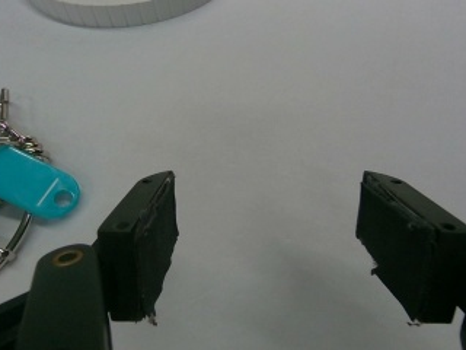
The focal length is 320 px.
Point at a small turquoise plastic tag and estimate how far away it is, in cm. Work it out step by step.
Location: (0, 169)
Opposite edges: (10, 201), (32, 157)
Size in pixels = √((32 - 10)² + (201 - 157)²) = 49 px
Real size ≈ 2.1 cm
Distance = focal length · real size / size in pixels = 320 · 2.1 / 49 = 13.7 cm
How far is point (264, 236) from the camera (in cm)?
13.9
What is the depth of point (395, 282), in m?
0.079
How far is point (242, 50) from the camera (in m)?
0.202
